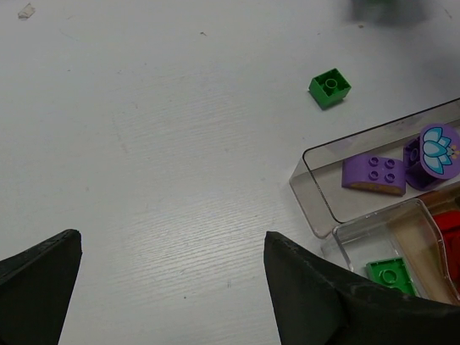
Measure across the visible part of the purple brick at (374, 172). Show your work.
True span ~ 3.6 cm
Opposite edges: (372, 190), (377, 156)
Span in pixels = sqrt((377 - 372)**2 + (190 - 156)**2) = 34 px
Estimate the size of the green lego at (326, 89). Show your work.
True span ~ 4.0 cm
Opposite edges: (315, 98), (342, 77)
Span in pixels = sqrt((342 - 315)**2 + (98 - 77)**2) = 34 px
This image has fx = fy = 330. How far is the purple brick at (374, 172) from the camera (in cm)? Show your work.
Distance from the camera = focal length * true span / span in pixels = 330 * 3.6 / 34 = 34.9 cm
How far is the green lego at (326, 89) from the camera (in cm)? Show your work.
Distance from the camera = focal length * true span / span in pixels = 330 * 4.0 / 34 = 38.8 cm
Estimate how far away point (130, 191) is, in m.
0.378
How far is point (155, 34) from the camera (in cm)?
45.2
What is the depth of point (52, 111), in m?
0.424
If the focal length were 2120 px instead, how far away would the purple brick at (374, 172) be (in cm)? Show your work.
Distance from the camera = focal length * true span / span in pixels = 2120 * 3.6 / 34 = 224.5 cm
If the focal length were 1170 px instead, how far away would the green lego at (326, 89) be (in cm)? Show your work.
Distance from the camera = focal length * true span / span in pixels = 1170 * 4.0 / 34 = 137.6 cm
